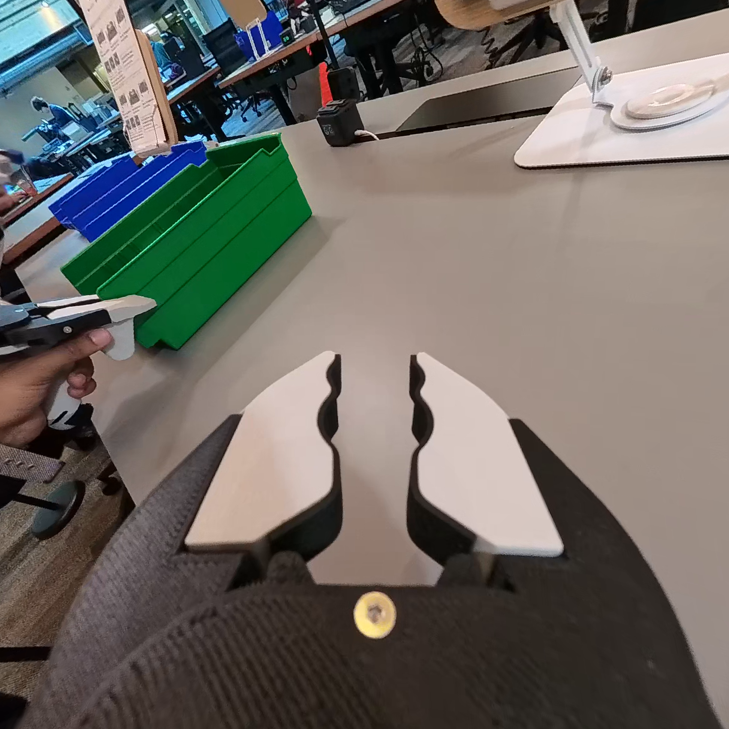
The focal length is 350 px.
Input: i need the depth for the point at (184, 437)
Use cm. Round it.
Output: about 32 centimetres
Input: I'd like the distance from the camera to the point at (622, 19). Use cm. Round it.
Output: about 144 centimetres
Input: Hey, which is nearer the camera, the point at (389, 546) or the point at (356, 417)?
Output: the point at (389, 546)
